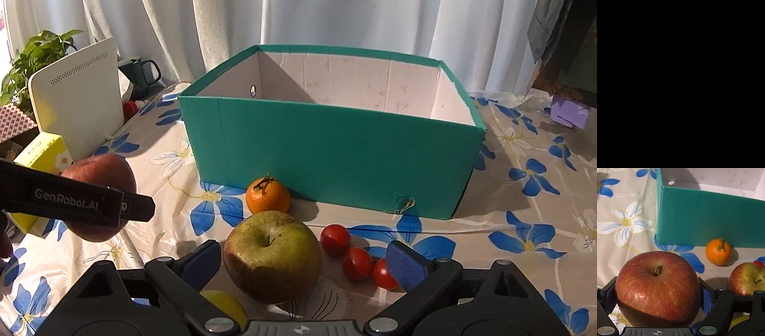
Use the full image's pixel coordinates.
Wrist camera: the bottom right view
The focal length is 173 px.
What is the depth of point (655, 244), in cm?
28.1
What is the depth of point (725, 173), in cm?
38.8
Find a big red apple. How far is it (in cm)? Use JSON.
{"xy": [656, 287], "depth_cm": 10.0}
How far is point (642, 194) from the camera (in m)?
0.360
